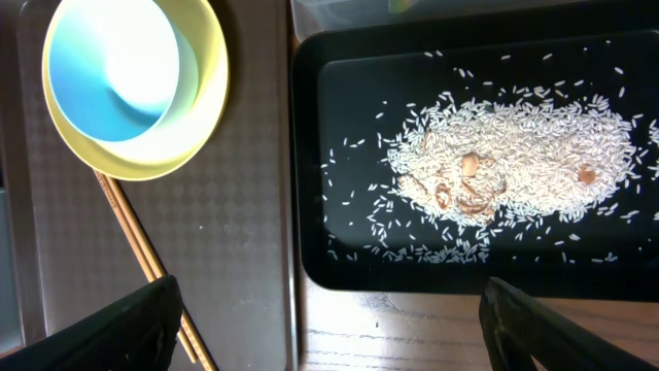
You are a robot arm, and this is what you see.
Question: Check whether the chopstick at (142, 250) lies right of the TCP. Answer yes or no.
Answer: no

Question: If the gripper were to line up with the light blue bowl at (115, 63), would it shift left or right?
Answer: left

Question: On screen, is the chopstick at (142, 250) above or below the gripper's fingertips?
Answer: above

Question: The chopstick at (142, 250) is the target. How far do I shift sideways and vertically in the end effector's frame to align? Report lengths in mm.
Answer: 181 mm to the left, then 123 mm down

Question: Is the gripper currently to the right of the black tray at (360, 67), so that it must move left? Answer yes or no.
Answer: no

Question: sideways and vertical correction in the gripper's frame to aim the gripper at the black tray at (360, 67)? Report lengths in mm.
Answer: 26 mm to the right, then 45 mm up

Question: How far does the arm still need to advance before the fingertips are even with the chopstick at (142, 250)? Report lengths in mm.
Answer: roughly 195 mm

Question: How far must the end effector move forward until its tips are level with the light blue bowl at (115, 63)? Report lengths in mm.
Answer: roughly 255 mm

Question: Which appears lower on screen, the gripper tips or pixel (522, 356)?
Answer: pixel (522, 356)

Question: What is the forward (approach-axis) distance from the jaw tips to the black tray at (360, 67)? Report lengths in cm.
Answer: roughly 21.1 cm

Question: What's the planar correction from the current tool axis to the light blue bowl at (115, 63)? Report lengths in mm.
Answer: 199 mm to the left, then 45 mm up

